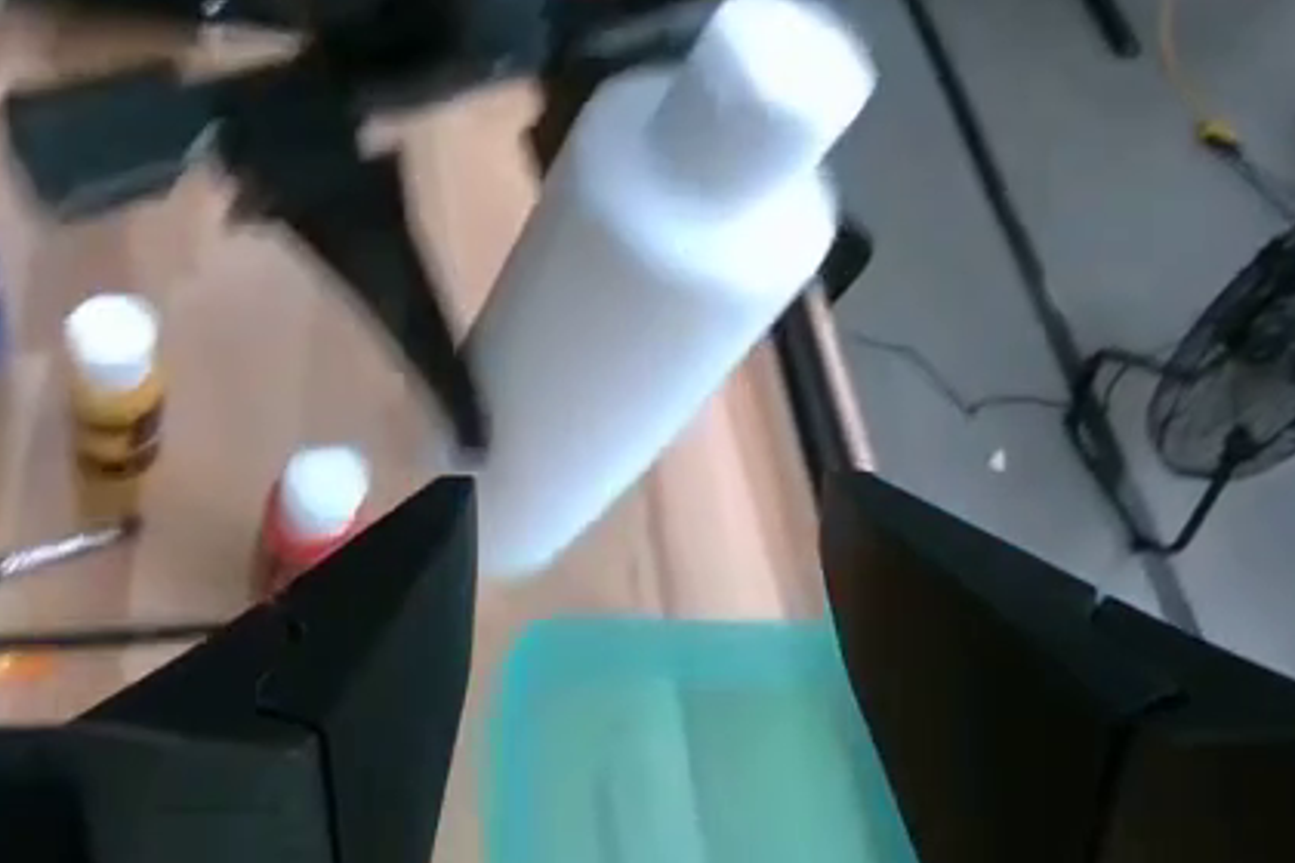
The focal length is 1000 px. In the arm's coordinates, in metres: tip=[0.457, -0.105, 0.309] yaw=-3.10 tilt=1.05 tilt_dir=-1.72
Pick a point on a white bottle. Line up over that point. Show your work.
White bottle: at (679, 229)
Going straight down, the gripper lands: below the image
Gap right in the image ~ 0.012 m
Gap up in the image ~ 0.060 m
Image right, in the arm's axes = (cos(yaw), sin(yaw)) = (cos(-3.10), sin(-3.10)) = (-0.999, -0.042)
Image up, in the arm's axes = (-sin(yaw), cos(yaw)) = (0.042, -0.999)
Move = gap right * image right + gap up * image up = 0.012 * (-0.999, -0.042) + 0.060 * (0.042, -0.999) = (-0.009, -0.060) m
Goal = tip + move = (0.457, -0.105) + (-0.009, -0.060) = (0.448, -0.165) m
Length of the move = sqrt((-0.009)**2 + (-0.060)**2) = 0.061 m
Lined up before the move (within 0.02 m)? 0.061 >= 0.02, so no
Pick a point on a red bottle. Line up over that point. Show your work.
Red bottle: at (316, 500)
Going straight down, the gripper lands: below the image
Gap right in the image ~ -0.030 m
Gap up in the image ~ 0.103 m
Image right, in the arm's axes = (cos(yaw), sin(yaw)) = (cos(-3.10), sin(-3.10)) = (-0.999, -0.042)
Image up, in the arm's axes = (-sin(yaw), cos(yaw)) = (0.042, -0.999)
Move = gap right * image right + gap up * image up = -0.030 * (-0.999, -0.042) + 0.103 * (0.042, -0.999) = (0.034, -0.102) m
Goal = tip + move = (0.457, -0.105) + (0.034, -0.102) = (0.491, -0.207) m
Length of the move = sqrt(0.034**2 + (-0.102)**2) = 0.108 m
Lined up before the move (within 0.02 m)? 0.108 >= 0.02, so no
